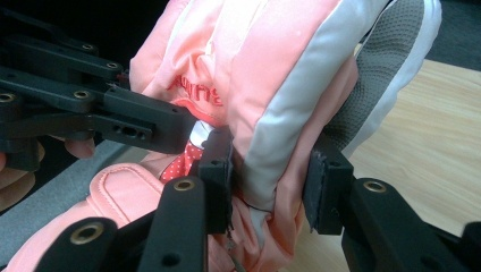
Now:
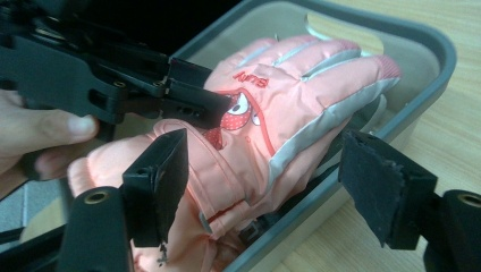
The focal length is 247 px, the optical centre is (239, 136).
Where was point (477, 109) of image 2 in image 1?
[382, 134]
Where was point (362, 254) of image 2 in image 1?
[316, 235]
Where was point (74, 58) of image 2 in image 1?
moved
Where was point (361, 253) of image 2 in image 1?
[315, 234]
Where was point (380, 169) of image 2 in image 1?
on the gripper
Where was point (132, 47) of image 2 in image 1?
moved
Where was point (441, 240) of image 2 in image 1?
on the gripper
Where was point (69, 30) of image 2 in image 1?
moved
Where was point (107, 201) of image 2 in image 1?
on the gripper
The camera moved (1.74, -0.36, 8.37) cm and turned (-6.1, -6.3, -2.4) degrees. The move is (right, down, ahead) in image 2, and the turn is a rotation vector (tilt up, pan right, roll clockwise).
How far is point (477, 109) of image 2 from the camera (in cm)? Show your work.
Match in image 1: (382, 134)
Lens distortion: small
With the camera's turn undone = (382, 134) rotated by (6.1, 6.3, 2.4) degrees = (422, 114)
Parallax in x = 422 - 477 = -55 px
Pixels from centre = 422 - 239 = 183 px
Depth = (focal length × move right - pixels from centre × move ahead) / parallax = (247 × 1.74 - 183 × 8.37) / (-55) = (429.78 - 1531.71) / (-55) = -1101.93 / (-55) = 20.0 cm
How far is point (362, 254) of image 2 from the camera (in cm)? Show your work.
Match in image 1: (316, 235)
Lens distortion: small
With the camera's turn undone = (316, 235) rotated by (6.1, 6.3, 2.4) degrees = (340, 213)
Parallax in y = 213 - 254 = -41 px
Pixels from centre = 213 - 136 = 77 px
Depth = (focal length × move down - pixels from centre × move ahead) / parallax = (247 × (-0.36) - 77 × 8.37) / (-41) = (-88.92 - 644.49) / (-41) = -733.41 / (-41) = 17.9 cm
